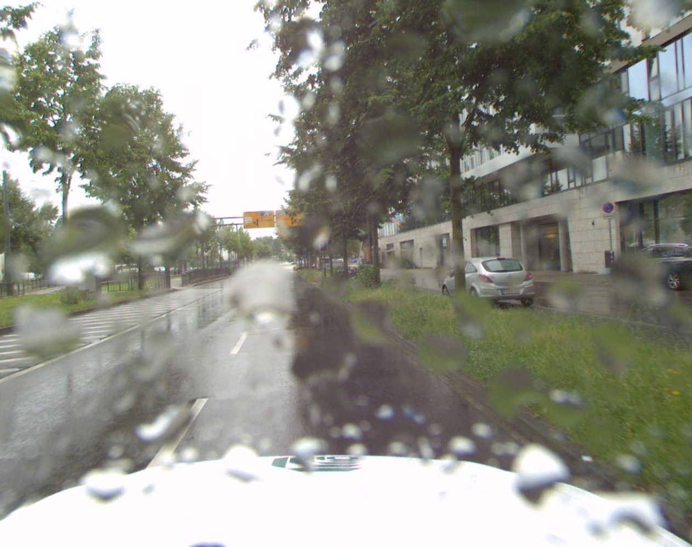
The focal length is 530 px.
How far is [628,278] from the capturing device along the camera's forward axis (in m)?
19.9

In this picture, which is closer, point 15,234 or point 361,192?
point 361,192

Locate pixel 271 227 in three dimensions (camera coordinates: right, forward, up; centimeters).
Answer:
(-804, 5488, 472)

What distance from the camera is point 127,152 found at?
60.1 feet

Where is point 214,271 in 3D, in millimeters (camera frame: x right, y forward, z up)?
(-14605, 56858, 233)

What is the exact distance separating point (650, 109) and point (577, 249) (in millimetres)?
23114

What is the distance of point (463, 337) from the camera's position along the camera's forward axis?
786cm

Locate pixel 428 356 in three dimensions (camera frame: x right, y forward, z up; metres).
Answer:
(1.16, 7.95, -1.20)

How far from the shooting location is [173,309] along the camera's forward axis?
19.1 metres

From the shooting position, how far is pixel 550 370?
523 centimetres

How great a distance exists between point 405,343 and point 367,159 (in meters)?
12.0

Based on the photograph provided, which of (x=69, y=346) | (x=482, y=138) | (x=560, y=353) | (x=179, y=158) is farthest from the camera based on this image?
(x=179, y=158)

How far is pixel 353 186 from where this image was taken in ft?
73.3

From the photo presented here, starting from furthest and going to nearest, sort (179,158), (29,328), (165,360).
(179,158), (29,328), (165,360)

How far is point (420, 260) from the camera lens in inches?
2585

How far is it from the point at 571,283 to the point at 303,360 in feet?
116

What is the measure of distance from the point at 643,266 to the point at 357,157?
37.5ft

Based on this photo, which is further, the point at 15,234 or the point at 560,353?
the point at 15,234

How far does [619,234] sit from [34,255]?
65.1m

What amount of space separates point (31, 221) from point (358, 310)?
54710 mm

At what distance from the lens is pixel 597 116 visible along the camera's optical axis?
9.71 metres

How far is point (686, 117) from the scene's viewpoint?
74.6 ft
